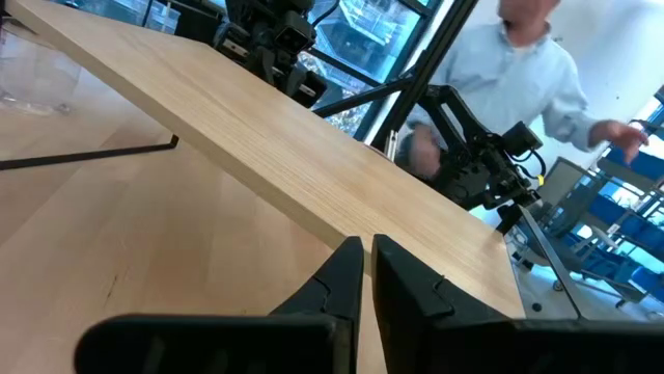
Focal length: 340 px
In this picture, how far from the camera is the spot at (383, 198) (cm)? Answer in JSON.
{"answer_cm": 25}
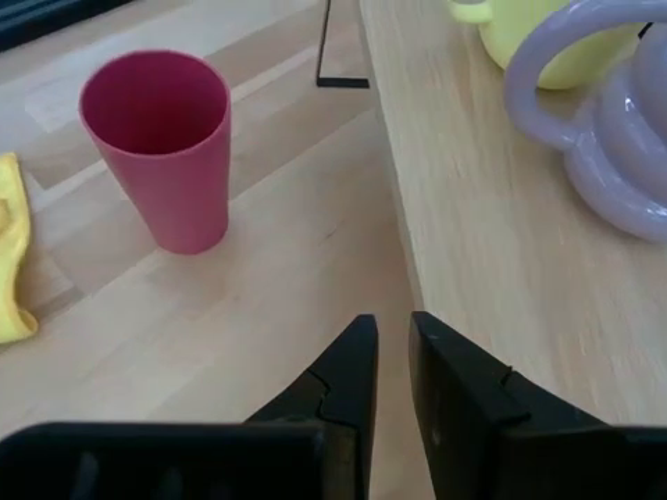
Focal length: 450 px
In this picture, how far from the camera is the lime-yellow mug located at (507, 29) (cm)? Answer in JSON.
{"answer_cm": 24}
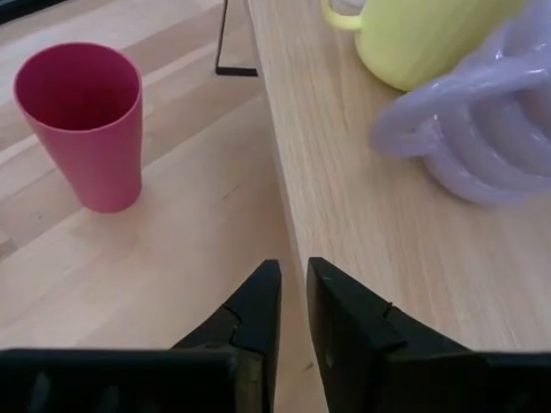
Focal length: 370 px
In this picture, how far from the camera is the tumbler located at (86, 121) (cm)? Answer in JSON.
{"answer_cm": 30}
